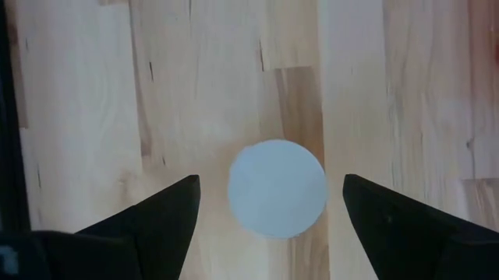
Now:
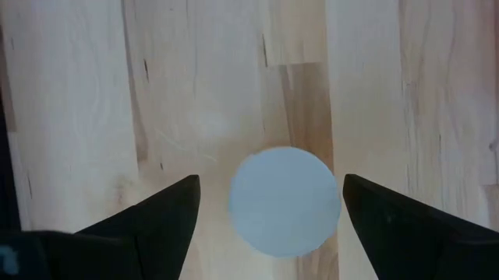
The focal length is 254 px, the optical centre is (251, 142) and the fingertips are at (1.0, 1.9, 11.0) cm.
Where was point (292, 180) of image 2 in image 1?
[285, 168]
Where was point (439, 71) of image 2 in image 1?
[420, 75]
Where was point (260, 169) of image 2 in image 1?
[256, 158]
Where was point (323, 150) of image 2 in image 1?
[316, 147]
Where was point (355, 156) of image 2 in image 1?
[345, 153]
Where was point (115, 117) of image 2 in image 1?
[121, 115]
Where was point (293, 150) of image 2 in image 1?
[286, 143]
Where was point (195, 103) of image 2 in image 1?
[196, 102]
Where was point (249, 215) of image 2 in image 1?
[246, 200]
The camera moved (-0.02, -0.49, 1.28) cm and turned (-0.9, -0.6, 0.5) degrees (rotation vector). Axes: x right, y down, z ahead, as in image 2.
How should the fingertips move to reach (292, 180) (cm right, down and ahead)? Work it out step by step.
Same point in image 1: (285, 168)
Lens distortion: small
With the camera's turn undone = (285, 168) rotated by (0.9, 0.6, -0.5) degrees = (288, 164)
Shift in y = 164 - 180 = -16 px
Pixels from centre = 164 - 142 = 22 px
Depth = (focal length · move down - pixels from centre · move ahead) / shift = (254 · (-0.49) - 22 · 1.28) / (-16) = (-124.46 - 28.16) / (-16) = -152.62 / (-16) = 9.5 cm
Right of the camera = (x - centre x) · depth / focal length = (292 - 251) · 9.5 / 254 = 1.5 cm
Down from the camera = (y - centre y) · depth / focal length = (180 - 142) · 9.5 / 254 = 1.4 cm
From the fingertips = (right, down, depth) - fingertips = (1.5, 1.4, 9.5) - (1.0, 1.9, 11.0) = (0.5, -0.5, -1.5) cm
Is that point where the fingertips would close? yes
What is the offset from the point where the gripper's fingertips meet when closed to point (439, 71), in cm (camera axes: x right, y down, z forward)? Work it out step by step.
Same point in image 1: (420, 75)
Lens distortion: small
With the camera's turn undone = (420, 75) rotated by (0.9, 0.6, -0.5) degrees = (424, 69)
Shift in x = 424 - 439 = -15 px
Pixels from centre = 424 - 251 = 173 px
Depth = (focal length · move right - pixels from centre · move ahead) / shift = (254 · (-0.02) - 173 · 1.28) / (-15) = (-5.08 - 221.44) / (-15) = -226.52 / (-15) = 15.1 cm
Right of the camera ≈ 11.4 cm
Down from the camera ≈ -4.3 cm
From the fingertips = (right, down, depth) - fingertips = (11.4, -4.3, 15.1) - (1.0, 1.9, 11.0) = (10.4, -6.2, 4.1) cm
Is that point where the fingertips would close? no
